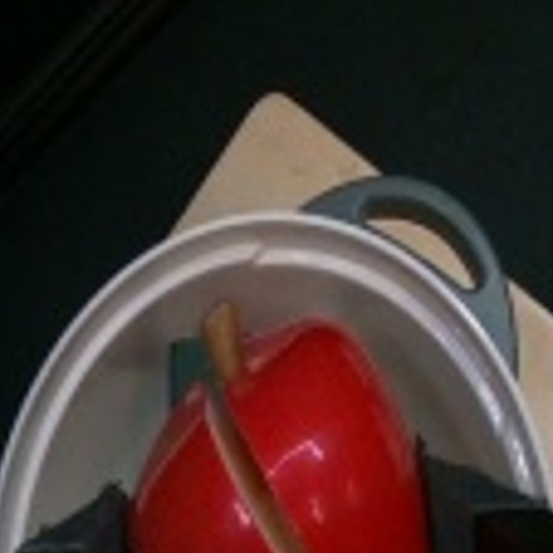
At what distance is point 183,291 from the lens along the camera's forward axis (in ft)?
0.576

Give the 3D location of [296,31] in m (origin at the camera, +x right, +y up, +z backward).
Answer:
(0.009, 0.088, -0.382)

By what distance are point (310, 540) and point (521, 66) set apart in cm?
28.8

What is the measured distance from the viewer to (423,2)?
0.378 metres

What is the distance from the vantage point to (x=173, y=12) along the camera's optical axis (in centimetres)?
39.5

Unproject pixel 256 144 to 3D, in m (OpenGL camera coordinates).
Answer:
(-0.006, 0.030, -0.240)

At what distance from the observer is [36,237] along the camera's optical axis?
367 mm

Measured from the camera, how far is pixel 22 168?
1.241ft

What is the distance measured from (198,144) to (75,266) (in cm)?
7.3

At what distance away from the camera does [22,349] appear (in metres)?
0.350

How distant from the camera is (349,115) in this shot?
1.196ft

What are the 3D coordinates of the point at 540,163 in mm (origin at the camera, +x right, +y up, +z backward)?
(115, 36, -345)

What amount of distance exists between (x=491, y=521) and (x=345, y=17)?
11.62 inches

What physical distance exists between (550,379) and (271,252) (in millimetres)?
85

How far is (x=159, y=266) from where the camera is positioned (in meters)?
0.173

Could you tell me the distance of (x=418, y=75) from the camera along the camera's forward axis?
366mm

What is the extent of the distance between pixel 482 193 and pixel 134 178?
0.160 meters

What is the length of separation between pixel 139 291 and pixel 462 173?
0.212 meters
